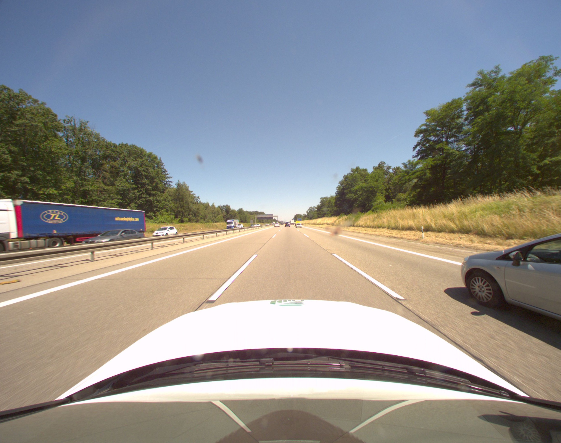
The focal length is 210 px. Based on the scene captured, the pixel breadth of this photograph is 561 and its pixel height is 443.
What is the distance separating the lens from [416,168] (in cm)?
3418

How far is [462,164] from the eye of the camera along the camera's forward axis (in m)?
25.6

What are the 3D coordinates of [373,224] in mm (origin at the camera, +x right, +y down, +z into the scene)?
(12475, 645, 29504)

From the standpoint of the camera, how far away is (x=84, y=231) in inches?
803

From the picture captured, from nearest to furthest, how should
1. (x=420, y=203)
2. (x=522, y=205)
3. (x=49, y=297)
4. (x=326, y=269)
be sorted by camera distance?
(x=49, y=297) < (x=326, y=269) < (x=522, y=205) < (x=420, y=203)

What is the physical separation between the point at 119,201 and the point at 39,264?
48.1 m

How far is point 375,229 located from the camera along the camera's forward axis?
27257 mm

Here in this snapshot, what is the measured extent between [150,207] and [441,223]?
6874 centimetres

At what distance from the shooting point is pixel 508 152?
66.1 ft

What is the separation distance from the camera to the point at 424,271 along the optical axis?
6.33 m

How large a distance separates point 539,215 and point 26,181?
56.6 meters

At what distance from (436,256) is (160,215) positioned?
7184 centimetres

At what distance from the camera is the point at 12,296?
451 centimetres

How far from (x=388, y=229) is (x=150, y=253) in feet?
76.2

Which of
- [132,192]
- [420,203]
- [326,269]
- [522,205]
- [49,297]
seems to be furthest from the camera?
[132,192]

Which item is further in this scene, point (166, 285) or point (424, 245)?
point (424, 245)

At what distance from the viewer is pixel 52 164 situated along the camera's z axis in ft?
125

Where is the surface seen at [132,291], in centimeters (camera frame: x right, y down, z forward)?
(-343, 158, 476)

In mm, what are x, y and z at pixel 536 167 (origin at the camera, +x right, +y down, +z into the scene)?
(25764, -5370, 21493)

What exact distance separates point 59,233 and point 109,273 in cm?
1834

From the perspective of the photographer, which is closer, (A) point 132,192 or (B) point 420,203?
(B) point 420,203

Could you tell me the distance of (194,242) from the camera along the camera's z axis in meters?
16.8

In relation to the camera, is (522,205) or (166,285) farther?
(522,205)
